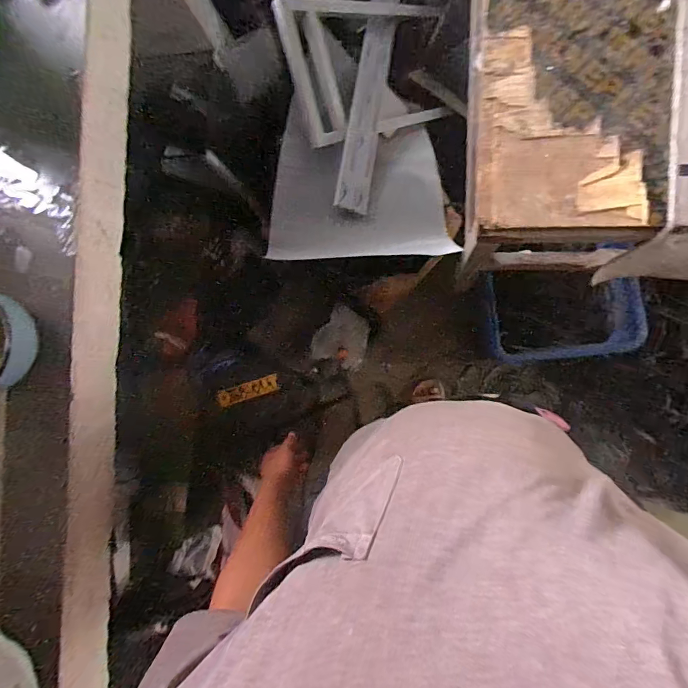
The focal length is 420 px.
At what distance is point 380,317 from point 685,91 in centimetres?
84.2

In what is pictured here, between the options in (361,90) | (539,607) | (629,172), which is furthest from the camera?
(361,90)

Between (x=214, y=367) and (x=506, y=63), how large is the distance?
0.968 metres

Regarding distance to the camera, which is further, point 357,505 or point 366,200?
point 366,200

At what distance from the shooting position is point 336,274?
122.5 cm

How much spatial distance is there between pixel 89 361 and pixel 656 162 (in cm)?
82.1

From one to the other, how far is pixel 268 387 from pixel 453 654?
46.04 inches

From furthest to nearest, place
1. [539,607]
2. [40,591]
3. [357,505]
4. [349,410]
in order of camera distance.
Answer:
[349,410], [40,591], [357,505], [539,607]

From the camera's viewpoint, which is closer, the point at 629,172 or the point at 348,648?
the point at 348,648

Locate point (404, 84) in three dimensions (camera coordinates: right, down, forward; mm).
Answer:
(167, -722, 1151)

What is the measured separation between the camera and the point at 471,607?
20.5 cm

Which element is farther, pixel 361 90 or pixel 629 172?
pixel 361 90

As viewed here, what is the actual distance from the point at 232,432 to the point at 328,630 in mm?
1102

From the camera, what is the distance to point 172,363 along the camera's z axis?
1069 millimetres

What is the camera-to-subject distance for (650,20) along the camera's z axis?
522 mm

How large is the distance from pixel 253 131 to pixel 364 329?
0.636m

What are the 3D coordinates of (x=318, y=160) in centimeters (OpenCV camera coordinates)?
(-6.4, -45.1, 101.4)

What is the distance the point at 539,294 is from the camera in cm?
113.7

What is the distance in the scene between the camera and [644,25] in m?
0.524

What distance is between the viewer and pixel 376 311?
125.6cm

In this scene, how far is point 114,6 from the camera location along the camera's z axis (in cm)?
69.9

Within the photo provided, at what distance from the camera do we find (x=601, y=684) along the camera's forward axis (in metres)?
0.167

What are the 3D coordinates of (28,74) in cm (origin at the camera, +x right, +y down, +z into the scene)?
(-60.0, -51.3, 77.9)
